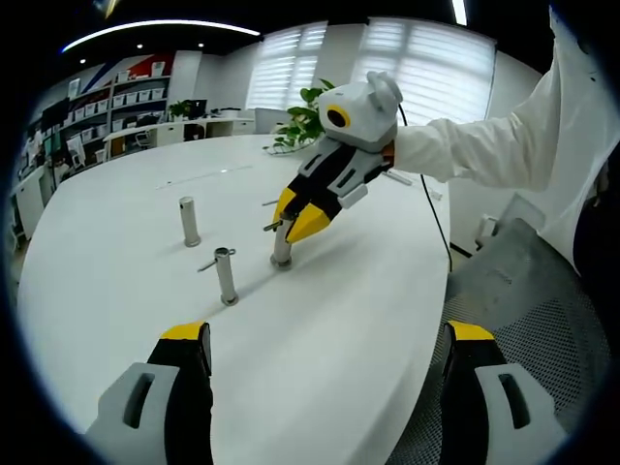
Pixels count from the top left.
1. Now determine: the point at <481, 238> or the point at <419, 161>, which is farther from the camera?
The point at <481, 238>
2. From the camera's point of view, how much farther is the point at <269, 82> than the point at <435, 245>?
253.1 cm
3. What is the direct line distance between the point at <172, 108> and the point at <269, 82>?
180.9 cm
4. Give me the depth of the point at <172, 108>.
203.1 cm
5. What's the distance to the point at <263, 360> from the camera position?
14.6 cm
